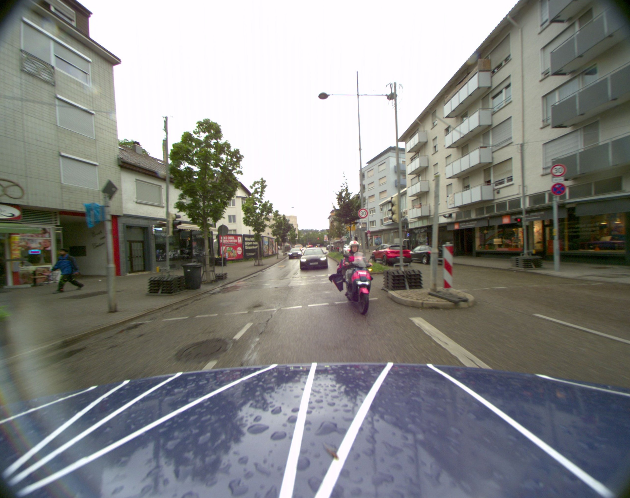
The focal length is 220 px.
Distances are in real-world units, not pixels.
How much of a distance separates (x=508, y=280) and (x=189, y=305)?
494 inches

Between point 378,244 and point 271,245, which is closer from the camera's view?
point 271,245

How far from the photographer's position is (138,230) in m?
14.9

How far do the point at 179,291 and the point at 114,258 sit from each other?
8.55 metres

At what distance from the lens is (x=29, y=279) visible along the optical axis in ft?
33.9

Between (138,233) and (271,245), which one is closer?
(138,233)

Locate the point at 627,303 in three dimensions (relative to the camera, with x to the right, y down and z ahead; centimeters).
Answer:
(797, 139, 573)

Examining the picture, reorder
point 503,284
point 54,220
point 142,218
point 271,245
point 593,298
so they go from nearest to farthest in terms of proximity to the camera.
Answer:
point 593,298 < point 503,284 < point 54,220 < point 142,218 < point 271,245

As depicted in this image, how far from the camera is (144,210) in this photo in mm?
14976

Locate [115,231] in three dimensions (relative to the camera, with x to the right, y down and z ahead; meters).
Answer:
(-11.85, -1.01, 13.35)

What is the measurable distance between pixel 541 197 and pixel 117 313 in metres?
21.3

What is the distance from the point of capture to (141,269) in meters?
15.0

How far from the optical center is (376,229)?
48162mm

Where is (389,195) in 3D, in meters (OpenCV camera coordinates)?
(14.41, -10.25, 43.49)

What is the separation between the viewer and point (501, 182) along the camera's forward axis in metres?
16.9

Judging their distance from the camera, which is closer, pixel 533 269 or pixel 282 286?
pixel 282 286

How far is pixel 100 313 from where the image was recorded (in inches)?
244

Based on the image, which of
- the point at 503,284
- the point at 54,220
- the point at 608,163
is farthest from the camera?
the point at 54,220

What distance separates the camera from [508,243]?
18.6 meters

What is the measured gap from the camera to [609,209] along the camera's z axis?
31.3 feet

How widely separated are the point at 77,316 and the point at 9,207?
27.1 feet

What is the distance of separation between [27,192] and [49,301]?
232 inches

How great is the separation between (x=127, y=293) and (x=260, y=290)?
5215mm
